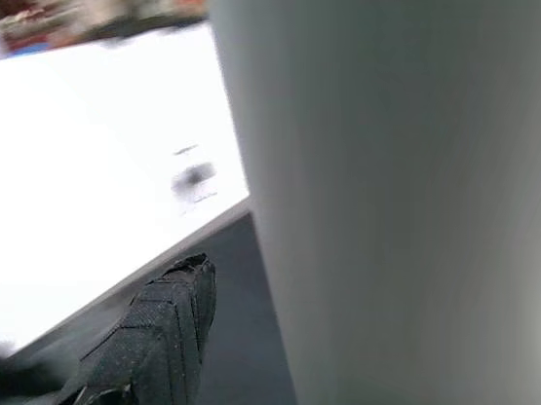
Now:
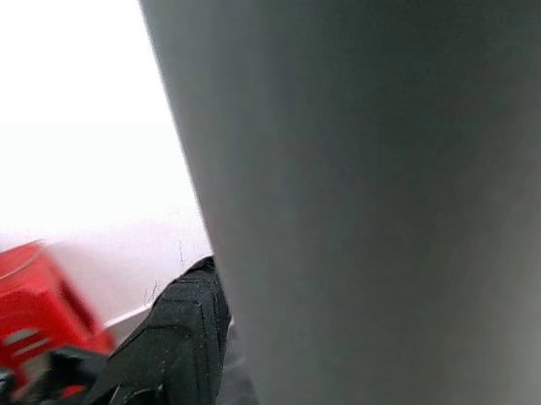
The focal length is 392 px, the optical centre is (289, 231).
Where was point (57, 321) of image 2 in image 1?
out of view
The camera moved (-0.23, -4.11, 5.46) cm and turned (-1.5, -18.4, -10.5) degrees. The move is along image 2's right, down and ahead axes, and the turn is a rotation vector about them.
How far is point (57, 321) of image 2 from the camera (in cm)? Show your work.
In image 1: out of view, so can't triangulate
Estimated depth: about 89.0 cm
